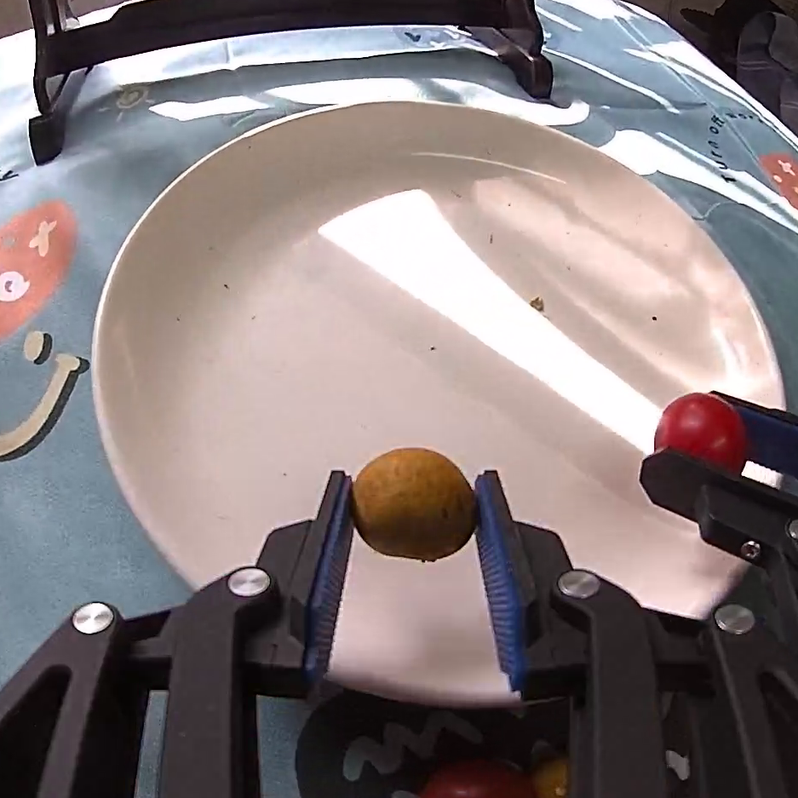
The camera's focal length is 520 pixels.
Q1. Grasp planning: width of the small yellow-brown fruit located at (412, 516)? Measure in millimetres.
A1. 28 mm.

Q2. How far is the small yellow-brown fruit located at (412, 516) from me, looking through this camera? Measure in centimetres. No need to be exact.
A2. 11 cm.

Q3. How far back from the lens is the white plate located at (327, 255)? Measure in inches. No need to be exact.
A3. 8 in.

